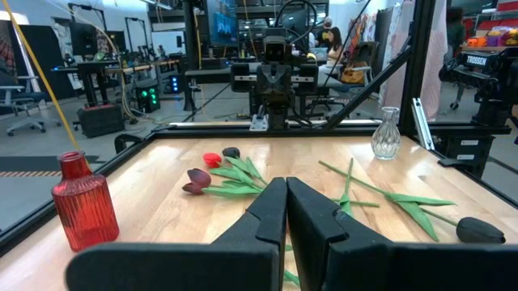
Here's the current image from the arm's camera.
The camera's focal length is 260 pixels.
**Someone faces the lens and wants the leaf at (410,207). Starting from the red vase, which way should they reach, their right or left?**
Left

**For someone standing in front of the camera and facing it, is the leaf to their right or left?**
Left

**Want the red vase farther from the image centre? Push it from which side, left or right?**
Right

